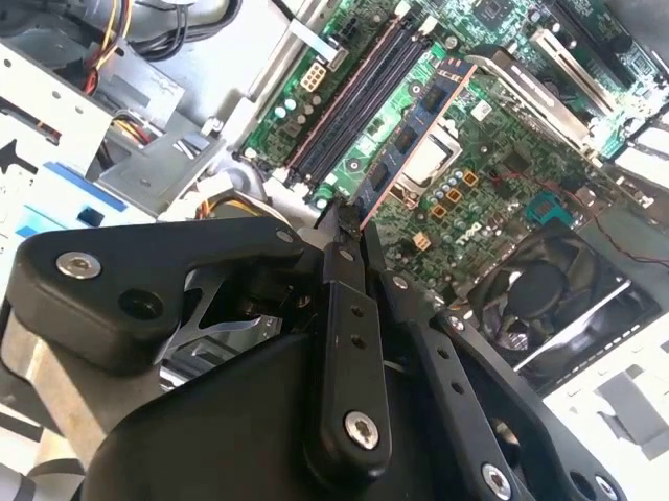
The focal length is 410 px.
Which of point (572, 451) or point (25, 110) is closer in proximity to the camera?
point (572, 451)

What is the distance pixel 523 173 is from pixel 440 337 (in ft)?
0.97

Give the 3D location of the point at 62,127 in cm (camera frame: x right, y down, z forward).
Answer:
(-12.2, -5.5, 18.4)

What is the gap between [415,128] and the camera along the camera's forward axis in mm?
150

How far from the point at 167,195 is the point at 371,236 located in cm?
13.2

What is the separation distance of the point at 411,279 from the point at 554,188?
0.15 m

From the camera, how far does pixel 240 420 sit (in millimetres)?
63

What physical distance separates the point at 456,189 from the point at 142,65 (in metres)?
0.25

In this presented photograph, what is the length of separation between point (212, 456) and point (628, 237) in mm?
314

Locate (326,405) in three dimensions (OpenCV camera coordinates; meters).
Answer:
(-0.001, 0.024, 0.064)

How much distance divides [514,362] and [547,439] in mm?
196

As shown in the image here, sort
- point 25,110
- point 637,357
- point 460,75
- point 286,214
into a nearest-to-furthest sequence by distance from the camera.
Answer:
point 460,75
point 25,110
point 637,357
point 286,214

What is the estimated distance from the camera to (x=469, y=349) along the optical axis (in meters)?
0.10

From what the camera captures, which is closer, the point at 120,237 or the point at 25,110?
the point at 120,237

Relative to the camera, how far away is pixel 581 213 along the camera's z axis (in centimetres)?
32.7

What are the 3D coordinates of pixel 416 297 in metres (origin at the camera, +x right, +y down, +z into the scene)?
(0.024, 0.014, 0.120)

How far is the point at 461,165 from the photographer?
0.34 meters

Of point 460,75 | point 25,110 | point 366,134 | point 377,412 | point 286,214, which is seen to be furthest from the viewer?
point 286,214

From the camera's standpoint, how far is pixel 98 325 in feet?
0.21

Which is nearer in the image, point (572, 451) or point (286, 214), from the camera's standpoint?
point (572, 451)

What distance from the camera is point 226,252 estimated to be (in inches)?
3.68

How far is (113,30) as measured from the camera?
10.35 inches

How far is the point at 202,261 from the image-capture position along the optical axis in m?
0.09
